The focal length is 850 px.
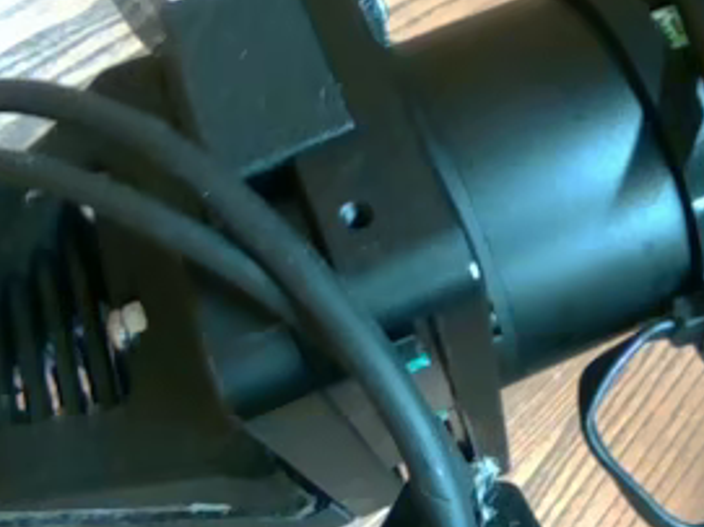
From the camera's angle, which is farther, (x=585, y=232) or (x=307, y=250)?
(x=585, y=232)

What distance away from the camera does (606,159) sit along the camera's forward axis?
0.352 ft

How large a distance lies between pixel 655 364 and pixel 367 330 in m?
0.409

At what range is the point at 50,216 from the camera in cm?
13.2

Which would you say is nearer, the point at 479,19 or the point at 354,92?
the point at 354,92

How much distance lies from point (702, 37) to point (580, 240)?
31 mm

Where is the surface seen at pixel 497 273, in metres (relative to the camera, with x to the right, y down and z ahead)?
(0.019, 0.001, 0.109)

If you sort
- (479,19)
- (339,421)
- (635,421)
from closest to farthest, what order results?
1. (339,421)
2. (479,19)
3. (635,421)

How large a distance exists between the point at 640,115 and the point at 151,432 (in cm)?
7.4

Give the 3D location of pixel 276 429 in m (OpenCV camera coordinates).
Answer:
(-0.008, 0.018, 0.097)

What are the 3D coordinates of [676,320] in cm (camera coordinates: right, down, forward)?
(4.9, 0.9, 12.2)

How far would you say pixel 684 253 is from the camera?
112 millimetres

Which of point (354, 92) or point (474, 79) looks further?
point (474, 79)

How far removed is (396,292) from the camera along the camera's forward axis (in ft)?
0.272

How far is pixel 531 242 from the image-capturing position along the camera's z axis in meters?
0.108

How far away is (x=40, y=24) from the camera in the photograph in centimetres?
31.9

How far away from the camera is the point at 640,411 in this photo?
1.431 feet

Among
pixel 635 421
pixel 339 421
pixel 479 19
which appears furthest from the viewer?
pixel 635 421

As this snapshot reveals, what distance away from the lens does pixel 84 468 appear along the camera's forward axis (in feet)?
0.365

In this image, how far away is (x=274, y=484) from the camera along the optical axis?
4.35 inches

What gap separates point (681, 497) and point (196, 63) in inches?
16.63
